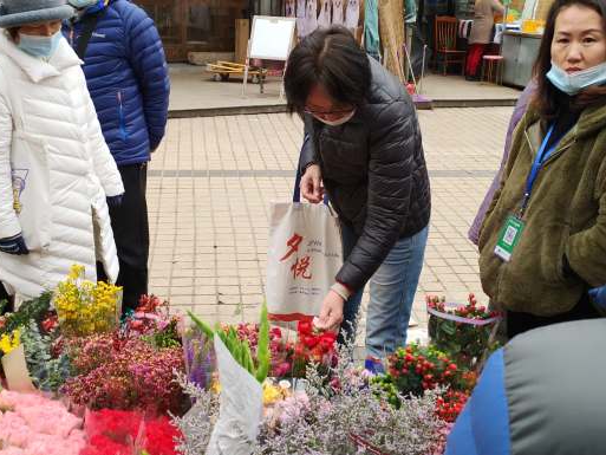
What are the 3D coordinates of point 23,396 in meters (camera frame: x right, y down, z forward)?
(-0.75, 0.45, 1.92)

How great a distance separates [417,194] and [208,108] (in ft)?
27.3

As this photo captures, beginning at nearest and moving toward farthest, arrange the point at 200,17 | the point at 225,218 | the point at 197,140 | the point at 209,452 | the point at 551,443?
1. the point at 551,443
2. the point at 209,452
3. the point at 225,218
4. the point at 197,140
5. the point at 200,17

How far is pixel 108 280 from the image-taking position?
3164mm

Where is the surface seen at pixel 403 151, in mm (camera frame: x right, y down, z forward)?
(327, -246, 2366)

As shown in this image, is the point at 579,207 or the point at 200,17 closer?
the point at 579,207

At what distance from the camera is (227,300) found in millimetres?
4498

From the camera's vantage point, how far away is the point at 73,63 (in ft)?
9.15

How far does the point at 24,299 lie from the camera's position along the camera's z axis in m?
2.82

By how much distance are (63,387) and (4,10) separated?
4.60 ft

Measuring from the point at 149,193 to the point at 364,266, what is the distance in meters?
4.63

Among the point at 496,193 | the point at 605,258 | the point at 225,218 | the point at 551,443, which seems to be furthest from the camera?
the point at 225,218

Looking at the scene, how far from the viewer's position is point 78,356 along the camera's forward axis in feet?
6.88

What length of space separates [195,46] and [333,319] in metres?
13.0

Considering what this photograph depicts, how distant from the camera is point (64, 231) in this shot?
277 cm

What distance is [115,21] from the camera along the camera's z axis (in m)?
3.27

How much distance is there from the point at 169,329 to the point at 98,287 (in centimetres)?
26

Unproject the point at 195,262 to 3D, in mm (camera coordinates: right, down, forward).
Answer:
(-758, 250, 5103)

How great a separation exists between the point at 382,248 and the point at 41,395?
44.8 inches

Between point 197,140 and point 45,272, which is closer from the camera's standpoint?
point 45,272

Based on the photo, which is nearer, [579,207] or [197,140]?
[579,207]

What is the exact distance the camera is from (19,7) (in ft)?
8.31

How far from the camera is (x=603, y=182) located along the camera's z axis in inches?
82.8
